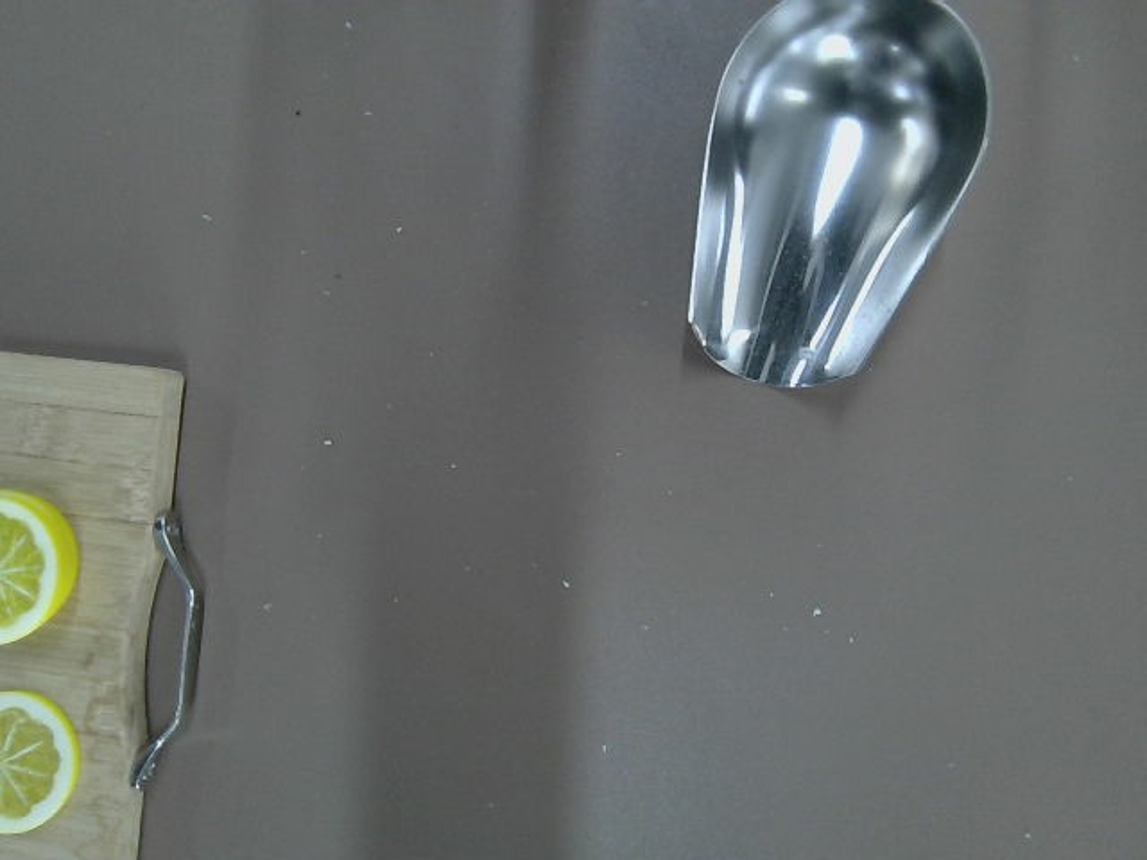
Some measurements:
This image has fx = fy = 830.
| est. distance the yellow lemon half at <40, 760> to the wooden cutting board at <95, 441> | 134 mm |
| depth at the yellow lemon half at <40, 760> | 342 mm |
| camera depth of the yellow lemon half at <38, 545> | 332 mm |
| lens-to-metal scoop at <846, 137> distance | 311 mm |
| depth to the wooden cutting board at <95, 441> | 348 mm |
